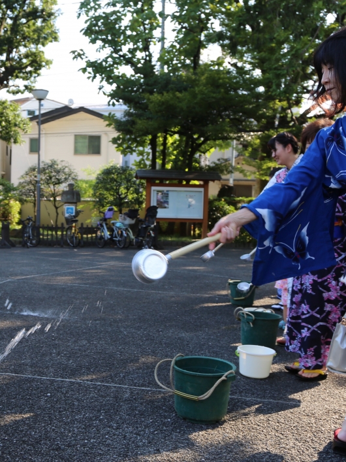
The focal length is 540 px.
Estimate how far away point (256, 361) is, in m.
3.998
